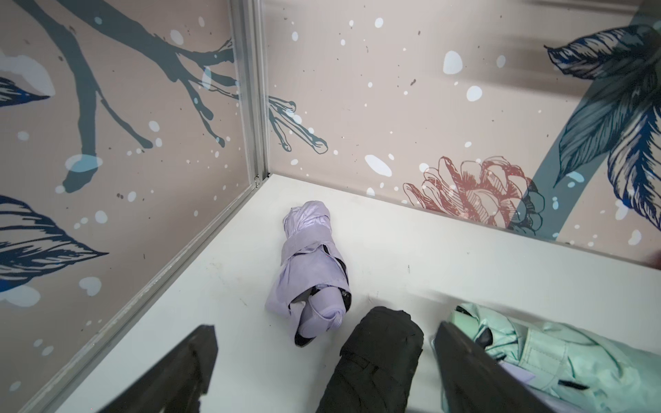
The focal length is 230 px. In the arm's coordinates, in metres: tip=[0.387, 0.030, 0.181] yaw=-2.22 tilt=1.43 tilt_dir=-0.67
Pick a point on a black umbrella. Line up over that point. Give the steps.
Black umbrella: at (375, 360)
Spot straight below the gripper: below the image
Offset right in the image ≈ 0.058 m
Offset up in the image ≈ 0.045 m
Image right, in the arm's axes = (cos(yaw), sin(yaw)) = (cos(-2.22), sin(-2.22)) = (-0.605, -0.797)
Image up, in the arm's axes = (-sin(yaw), cos(yaw)) = (0.797, -0.605)
Move = offset right * image right + offset up * image up = 0.058 * (-0.605, -0.797) + 0.045 * (0.797, -0.605) = (0.001, -0.073) m
New position = tip + move = (0.387, 0.030) + (0.001, -0.073) = (0.388, -0.043) m
Distance to move = sqrt(0.001^2 + (-0.073)^2) = 0.073 m
Already lined up (within 0.02 m)? 0.073 >= 0.02, so no
